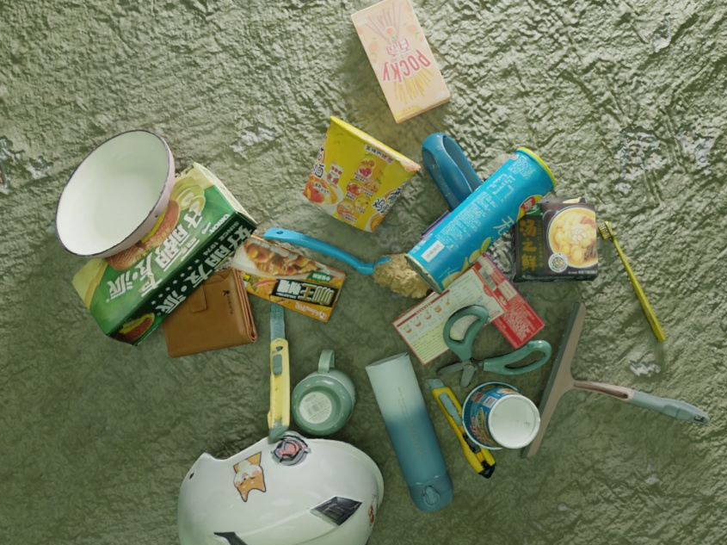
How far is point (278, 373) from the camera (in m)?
1.050
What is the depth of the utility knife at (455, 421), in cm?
113.0
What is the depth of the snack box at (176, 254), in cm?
106.0
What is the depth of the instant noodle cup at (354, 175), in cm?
105.1
